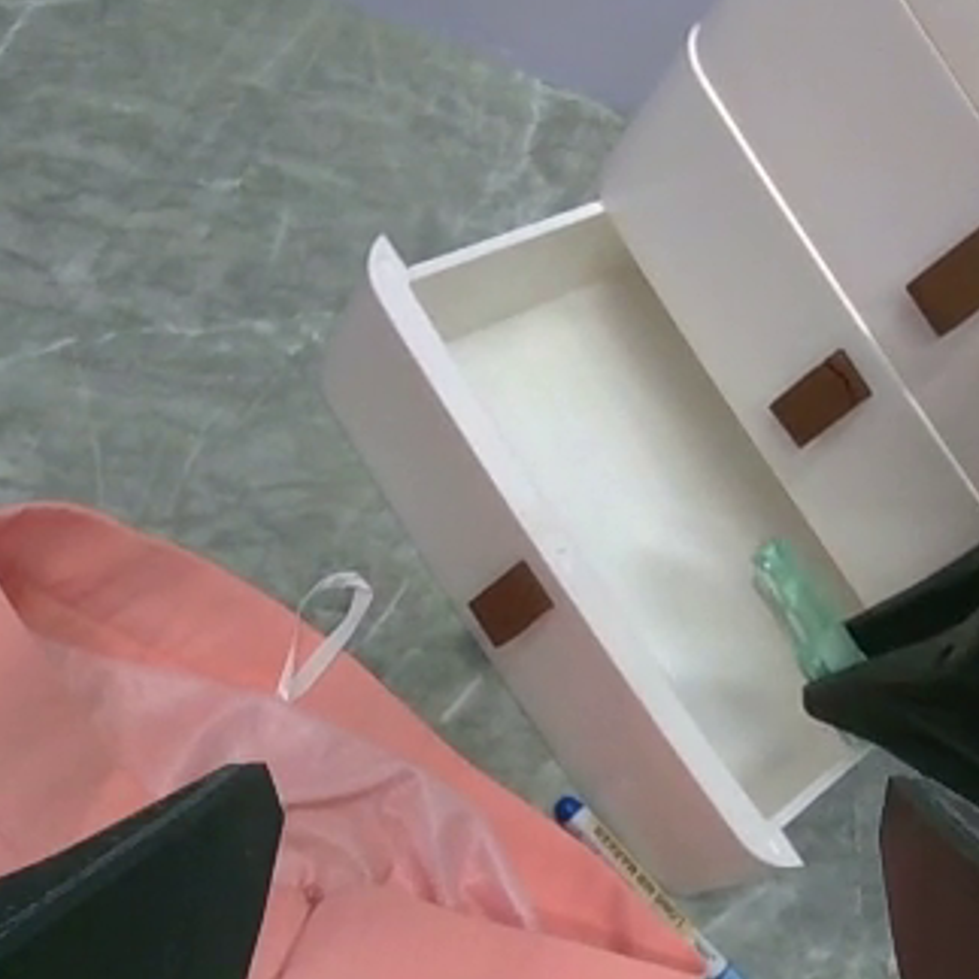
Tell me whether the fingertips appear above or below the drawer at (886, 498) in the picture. In the picture, the fingertips are below the drawer at (886, 498).
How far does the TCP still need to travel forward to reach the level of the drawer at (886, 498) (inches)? Only counting the approach direction, the drawer at (886, 498) is forward of the fingertip plane by 9.6 inches.
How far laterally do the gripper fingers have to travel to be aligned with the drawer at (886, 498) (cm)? The TCP must translate sideways to align with the drawer at (886, 498), by 10.0 centimetres right.
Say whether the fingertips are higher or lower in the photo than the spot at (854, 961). In the photo, the fingertips appear higher than the spot at (854, 961).
